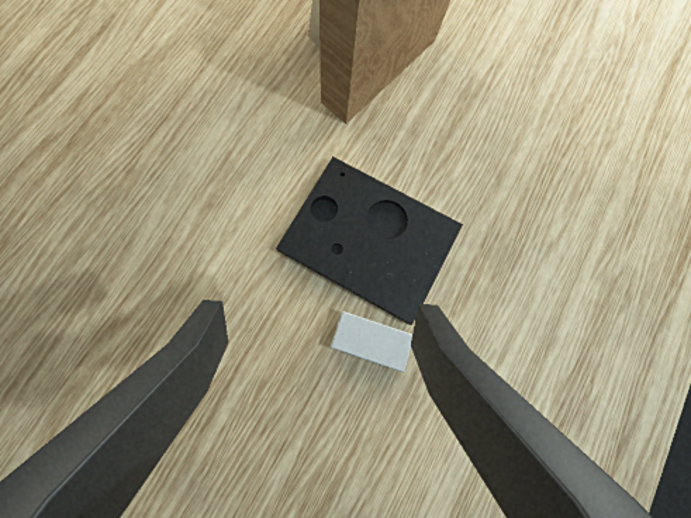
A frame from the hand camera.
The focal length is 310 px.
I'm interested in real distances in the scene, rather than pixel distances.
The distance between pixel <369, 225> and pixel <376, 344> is 9.9 cm.
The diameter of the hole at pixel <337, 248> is 1.0 cm.
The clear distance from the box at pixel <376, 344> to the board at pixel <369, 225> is 0.7 cm.
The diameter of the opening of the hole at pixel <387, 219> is 3.5 cm.
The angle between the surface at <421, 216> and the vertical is 90 deg.
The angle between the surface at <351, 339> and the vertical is 90 deg.
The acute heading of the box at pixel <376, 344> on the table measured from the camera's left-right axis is 18 deg.
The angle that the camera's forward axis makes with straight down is 13 deg.
